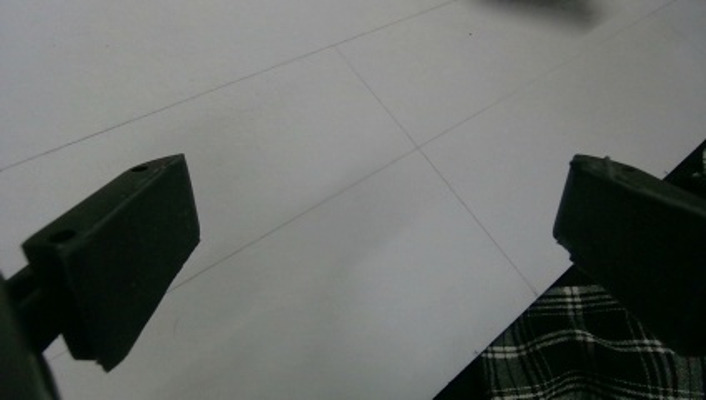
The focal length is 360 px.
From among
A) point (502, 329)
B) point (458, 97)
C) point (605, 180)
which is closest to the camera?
point (605, 180)

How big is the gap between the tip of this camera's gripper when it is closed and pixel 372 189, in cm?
9.7

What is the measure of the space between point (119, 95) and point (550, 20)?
32.6 cm

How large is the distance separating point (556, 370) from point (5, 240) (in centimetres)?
30.4

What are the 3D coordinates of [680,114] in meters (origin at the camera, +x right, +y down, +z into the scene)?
(0.260, -0.068, 0.285)

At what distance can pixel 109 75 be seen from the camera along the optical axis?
0.663 ft

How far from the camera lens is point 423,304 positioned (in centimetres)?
18.3

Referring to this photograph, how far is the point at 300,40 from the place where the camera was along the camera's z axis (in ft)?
0.790

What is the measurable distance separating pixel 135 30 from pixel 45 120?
76 millimetres

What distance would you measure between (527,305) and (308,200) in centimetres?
13.0

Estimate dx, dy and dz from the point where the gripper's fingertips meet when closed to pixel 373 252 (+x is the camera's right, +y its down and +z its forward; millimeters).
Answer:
(6, 32, 81)

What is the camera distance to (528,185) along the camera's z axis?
0.743 feet

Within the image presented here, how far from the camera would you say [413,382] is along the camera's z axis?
0.166m

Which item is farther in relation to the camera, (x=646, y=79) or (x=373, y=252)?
(x=646, y=79)

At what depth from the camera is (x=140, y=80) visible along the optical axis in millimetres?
205

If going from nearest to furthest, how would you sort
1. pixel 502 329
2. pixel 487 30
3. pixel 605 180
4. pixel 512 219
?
pixel 605 180, pixel 502 329, pixel 512 219, pixel 487 30

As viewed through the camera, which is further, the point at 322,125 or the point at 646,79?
the point at 646,79

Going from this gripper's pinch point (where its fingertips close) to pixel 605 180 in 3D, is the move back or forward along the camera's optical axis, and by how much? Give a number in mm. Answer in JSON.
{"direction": "back", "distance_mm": 38}

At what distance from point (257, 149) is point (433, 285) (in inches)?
4.75

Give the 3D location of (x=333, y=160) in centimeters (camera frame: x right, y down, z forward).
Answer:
(-1.1, -2.3, 20.7)

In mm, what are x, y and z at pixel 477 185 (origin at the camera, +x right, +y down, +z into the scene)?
(75, -9, 219)

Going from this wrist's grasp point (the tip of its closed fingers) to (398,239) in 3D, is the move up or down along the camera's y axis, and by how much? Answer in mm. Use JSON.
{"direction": "down", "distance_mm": 26}

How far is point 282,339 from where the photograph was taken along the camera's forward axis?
6.42 inches

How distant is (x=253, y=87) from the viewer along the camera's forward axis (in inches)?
8.58

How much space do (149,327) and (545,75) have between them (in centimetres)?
30.1

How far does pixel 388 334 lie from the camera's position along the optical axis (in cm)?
17.3

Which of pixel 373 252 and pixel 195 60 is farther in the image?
pixel 195 60
